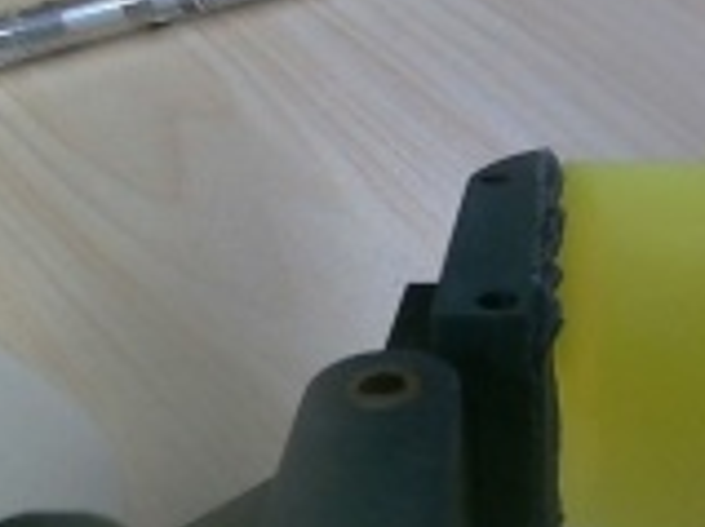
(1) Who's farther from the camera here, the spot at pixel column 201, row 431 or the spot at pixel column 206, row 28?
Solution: The spot at pixel column 206, row 28
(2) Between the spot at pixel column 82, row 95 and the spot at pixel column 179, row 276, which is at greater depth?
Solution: The spot at pixel column 82, row 95
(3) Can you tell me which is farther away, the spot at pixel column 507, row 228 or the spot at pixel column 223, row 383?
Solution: The spot at pixel column 223, row 383
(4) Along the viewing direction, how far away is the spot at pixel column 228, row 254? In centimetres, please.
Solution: 21 centimetres
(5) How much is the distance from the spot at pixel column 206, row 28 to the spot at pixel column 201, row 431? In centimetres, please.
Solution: 11 centimetres
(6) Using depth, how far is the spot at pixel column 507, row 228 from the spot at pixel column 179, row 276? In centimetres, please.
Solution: 13 centimetres
